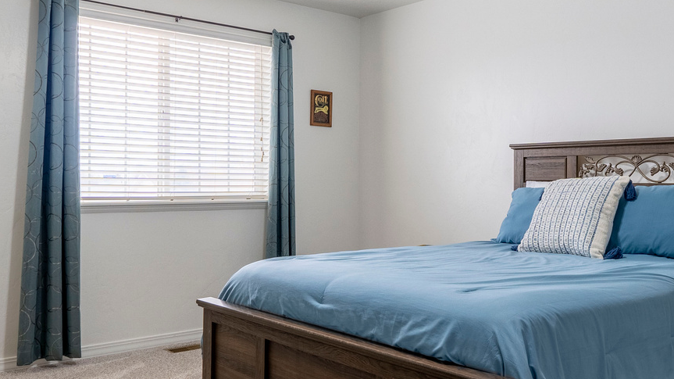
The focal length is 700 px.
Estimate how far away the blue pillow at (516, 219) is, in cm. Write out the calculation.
Endpoints: (529, 187), (508, 243)
Real size ≈ 32.9 cm
Apparent size = √((529 − 508)² + (243 − 187)²) = 60 px
Depth = focal length × real size ÷ apparent size = 700 × 32.9 ÷ 60 = 383.8 cm
